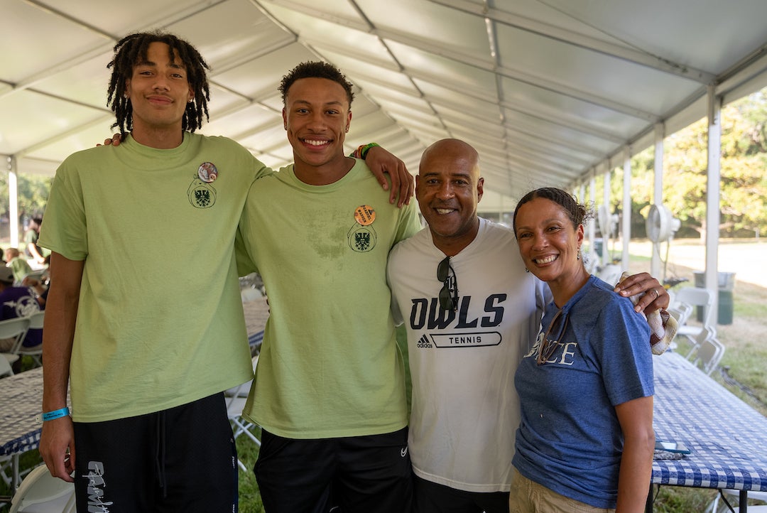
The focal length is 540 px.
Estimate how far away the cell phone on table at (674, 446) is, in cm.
227.0
